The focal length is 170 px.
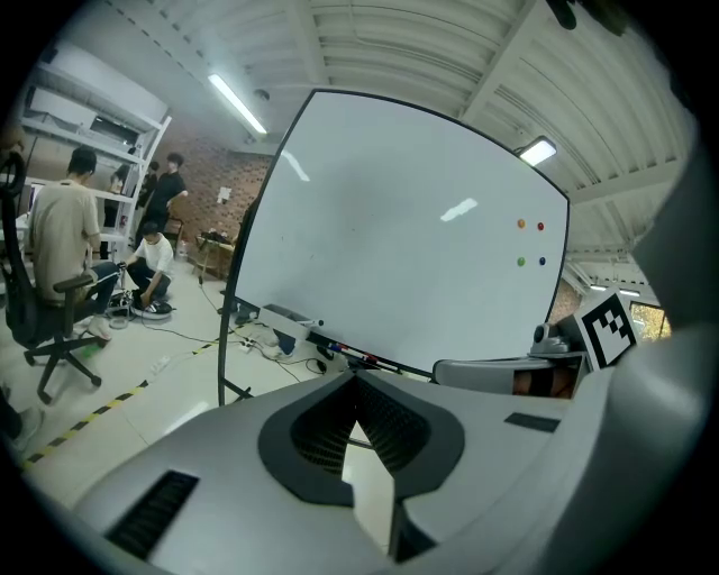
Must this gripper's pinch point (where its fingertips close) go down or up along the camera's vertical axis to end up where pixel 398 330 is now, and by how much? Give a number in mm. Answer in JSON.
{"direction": "down", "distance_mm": 90}

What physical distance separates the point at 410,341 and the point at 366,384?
1.583 feet

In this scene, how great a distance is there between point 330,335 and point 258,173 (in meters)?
3.330

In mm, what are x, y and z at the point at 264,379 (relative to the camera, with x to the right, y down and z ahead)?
(-794, 797, 1230)

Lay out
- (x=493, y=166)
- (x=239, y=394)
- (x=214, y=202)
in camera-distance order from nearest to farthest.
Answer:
(x=493, y=166) → (x=239, y=394) → (x=214, y=202)

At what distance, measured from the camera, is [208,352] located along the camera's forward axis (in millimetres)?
1173

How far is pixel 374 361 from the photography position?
0.514 m

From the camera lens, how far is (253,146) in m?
2.382

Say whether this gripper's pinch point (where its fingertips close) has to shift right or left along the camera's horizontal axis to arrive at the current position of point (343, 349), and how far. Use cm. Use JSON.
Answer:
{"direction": "left", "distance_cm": 5.5}

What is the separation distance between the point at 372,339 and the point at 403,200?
0.449 meters

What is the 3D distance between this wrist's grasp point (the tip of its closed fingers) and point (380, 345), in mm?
445

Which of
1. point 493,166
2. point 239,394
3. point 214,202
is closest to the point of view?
point 493,166

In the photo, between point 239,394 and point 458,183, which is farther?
point 239,394

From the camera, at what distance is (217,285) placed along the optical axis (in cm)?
248.2

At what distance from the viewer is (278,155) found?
0.495m

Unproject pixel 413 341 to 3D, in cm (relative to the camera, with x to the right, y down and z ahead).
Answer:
(18.1, 18.3, 51.8)

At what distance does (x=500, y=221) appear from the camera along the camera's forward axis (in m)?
0.462

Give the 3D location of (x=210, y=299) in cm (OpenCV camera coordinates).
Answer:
(-213.6, 20.1, 200.5)

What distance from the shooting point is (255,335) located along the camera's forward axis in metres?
1.752

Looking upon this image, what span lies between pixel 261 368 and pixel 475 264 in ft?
5.626

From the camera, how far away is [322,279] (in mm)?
523

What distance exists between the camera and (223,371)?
622 millimetres

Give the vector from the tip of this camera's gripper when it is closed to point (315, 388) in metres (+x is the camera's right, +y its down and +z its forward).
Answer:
(-0.030, -0.001, -0.032)

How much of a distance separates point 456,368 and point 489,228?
55.5 centimetres

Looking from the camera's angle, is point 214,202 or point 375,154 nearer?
point 375,154

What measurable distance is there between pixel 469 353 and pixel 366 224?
55.8 cm
